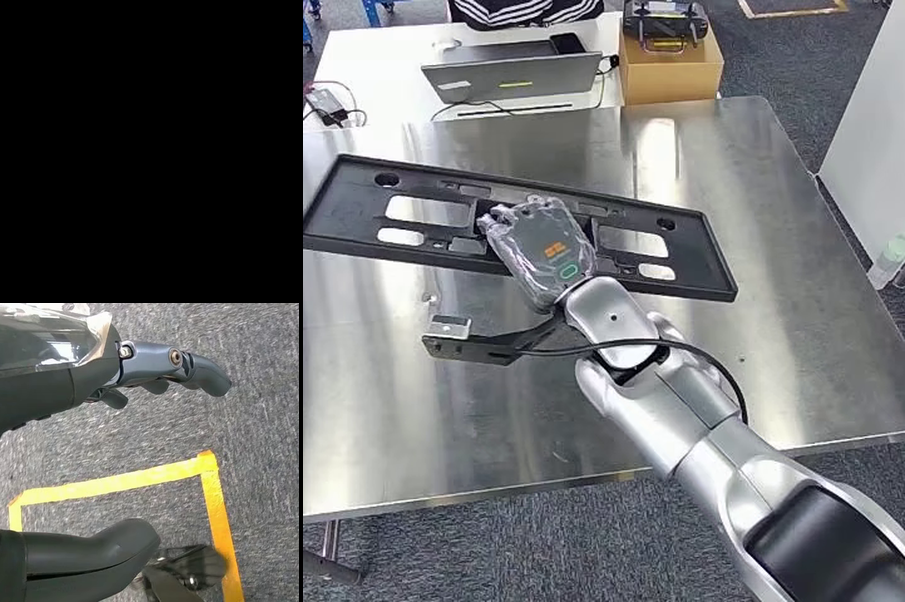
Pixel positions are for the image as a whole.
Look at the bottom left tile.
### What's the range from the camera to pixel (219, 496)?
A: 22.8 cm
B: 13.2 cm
A

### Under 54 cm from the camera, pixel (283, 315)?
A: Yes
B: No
A

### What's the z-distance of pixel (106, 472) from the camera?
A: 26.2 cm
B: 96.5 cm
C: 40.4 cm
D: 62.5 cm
A

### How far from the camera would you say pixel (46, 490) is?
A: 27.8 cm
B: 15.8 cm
A

